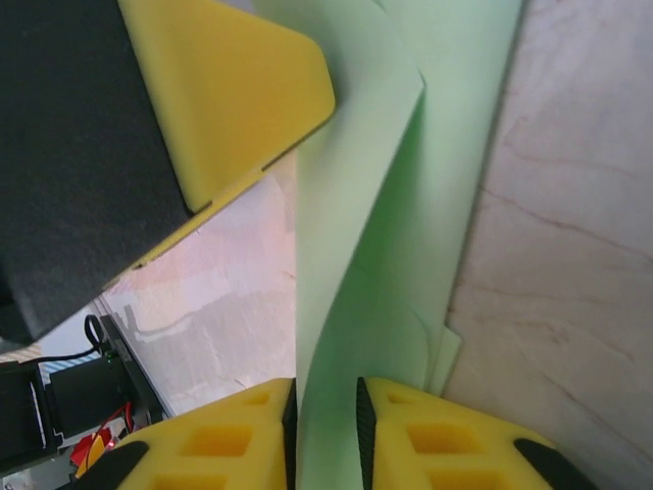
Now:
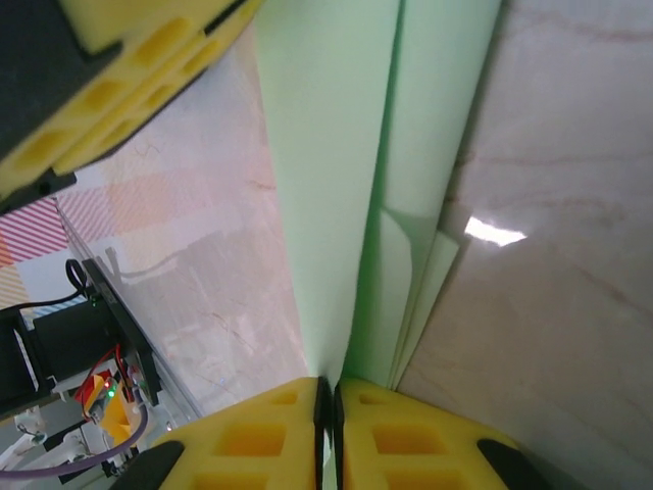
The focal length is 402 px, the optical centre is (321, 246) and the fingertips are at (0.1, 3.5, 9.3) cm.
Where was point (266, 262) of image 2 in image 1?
[280, 327]
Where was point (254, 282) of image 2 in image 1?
[267, 344]
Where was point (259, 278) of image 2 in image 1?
[272, 340]
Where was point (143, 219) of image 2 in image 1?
[164, 278]
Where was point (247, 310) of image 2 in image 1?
[256, 370]
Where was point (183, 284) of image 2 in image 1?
[197, 345]
